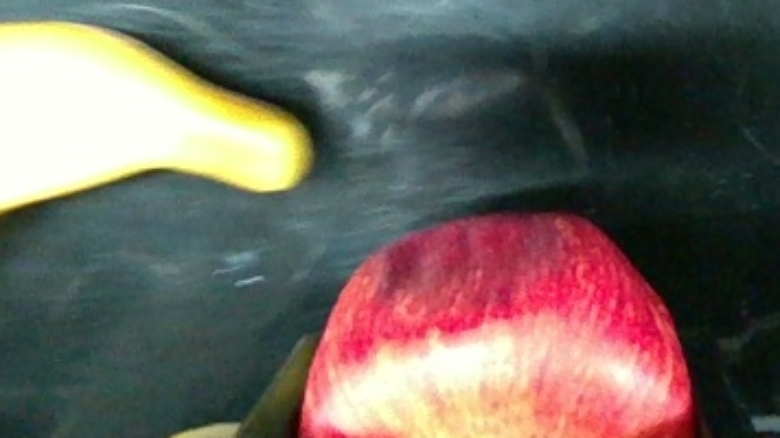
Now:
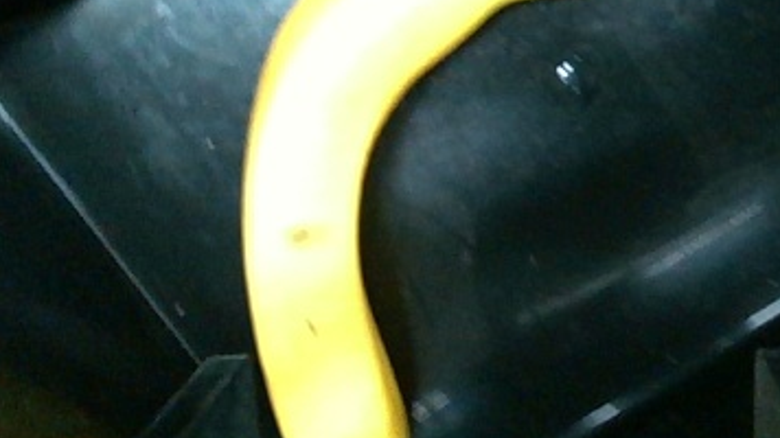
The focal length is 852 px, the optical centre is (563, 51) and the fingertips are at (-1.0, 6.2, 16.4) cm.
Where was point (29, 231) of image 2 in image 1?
out of view
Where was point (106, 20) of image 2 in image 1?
out of view
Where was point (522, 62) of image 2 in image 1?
[182, 231]
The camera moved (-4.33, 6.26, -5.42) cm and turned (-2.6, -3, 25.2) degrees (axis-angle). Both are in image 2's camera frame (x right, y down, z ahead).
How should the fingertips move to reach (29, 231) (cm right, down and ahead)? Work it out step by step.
Same point in image 1: out of view, so can't triangulate
Estimated depth: about 23.6 cm
Right of the camera: about -15.0 cm
Down from the camera: about 5.0 cm
Offset = (right, down, depth) - fingertips = (-15.0, 5.0, 23.6) - (-1.0, 6.2, 16.4) = (-14.0, -1.2, 7.2) cm
If I closed now, would that point be between the fingertips? no
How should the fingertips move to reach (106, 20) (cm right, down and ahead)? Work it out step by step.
Same point in image 1: out of view, so can't triangulate
Estimated depth: about 24.9 cm
Right of the camera = (x - centre x) * depth / focal length = (106 - 563) * 24.9 / 852 = -13.4 cm
Down from the camera = (y - centre y) * depth / focal length = (20 - 51) * 24.9 / 852 = -0.9 cm
Offset = (right, down, depth) - fingertips = (-13.4, -0.9, 24.9) - (-1.0, 6.2, 16.4) = (-12.4, -7.1, 8.5) cm
If I closed now, would that point be between the fingertips? no
